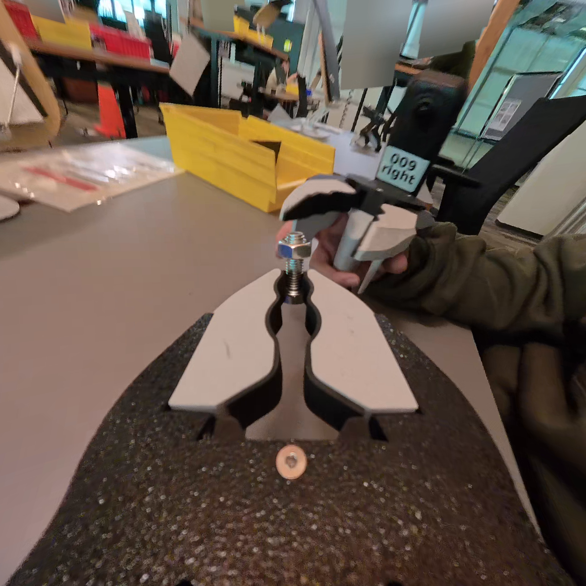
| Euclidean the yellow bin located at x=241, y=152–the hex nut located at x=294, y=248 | 14.6 inches. |
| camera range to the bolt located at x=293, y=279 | 5.1 inches. |
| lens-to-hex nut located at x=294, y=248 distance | 4.6 inches. |
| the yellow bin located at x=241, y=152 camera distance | 16.1 inches. |
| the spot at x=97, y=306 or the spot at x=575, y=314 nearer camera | The spot at x=97, y=306. |
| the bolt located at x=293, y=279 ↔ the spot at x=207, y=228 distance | 11.2 inches. |
